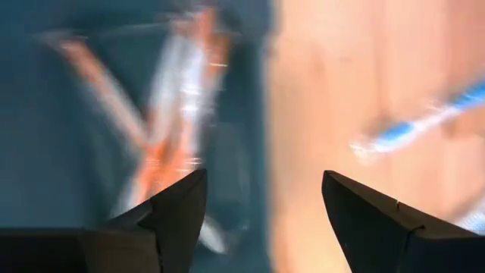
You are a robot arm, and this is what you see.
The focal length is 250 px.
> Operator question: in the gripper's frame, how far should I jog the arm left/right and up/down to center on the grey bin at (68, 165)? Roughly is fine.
Left 13 cm, down 2 cm.
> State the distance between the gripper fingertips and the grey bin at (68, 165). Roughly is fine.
14 cm.
